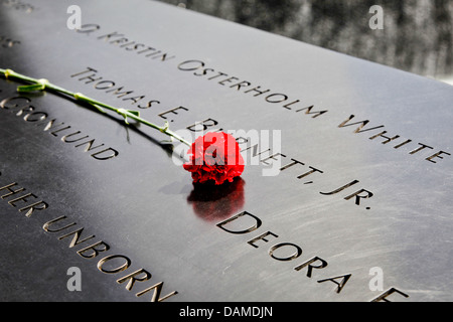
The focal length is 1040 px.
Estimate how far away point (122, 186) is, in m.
1.074
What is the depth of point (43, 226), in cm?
100.8
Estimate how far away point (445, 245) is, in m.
0.945
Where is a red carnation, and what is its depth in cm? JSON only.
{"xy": [214, 158], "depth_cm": 102.9}
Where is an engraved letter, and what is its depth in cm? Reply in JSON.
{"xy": [237, 226], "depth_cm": 99.4}
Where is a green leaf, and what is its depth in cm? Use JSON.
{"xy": [31, 88], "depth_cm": 131.4}
